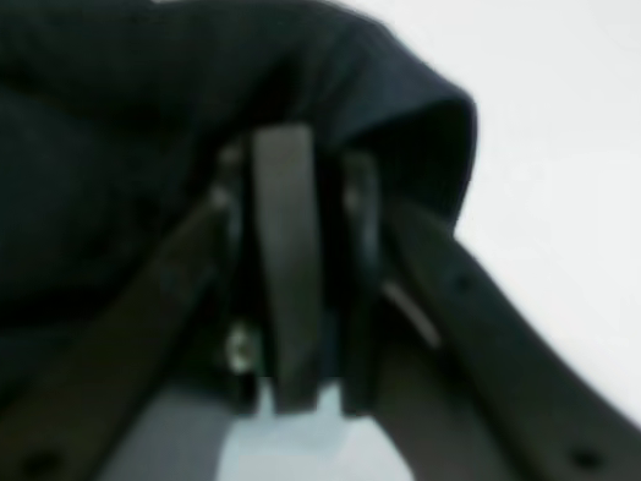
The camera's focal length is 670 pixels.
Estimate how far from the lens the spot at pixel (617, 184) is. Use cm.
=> About 20.1 cm.
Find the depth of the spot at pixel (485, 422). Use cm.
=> I'd say 6.5 cm.
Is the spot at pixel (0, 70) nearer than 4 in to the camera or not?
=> no
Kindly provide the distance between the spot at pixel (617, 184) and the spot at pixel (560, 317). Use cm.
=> approx 4.7 cm
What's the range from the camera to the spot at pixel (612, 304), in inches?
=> The depth is 7.4 in.
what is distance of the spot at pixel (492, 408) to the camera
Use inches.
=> 2.5 in from the camera.
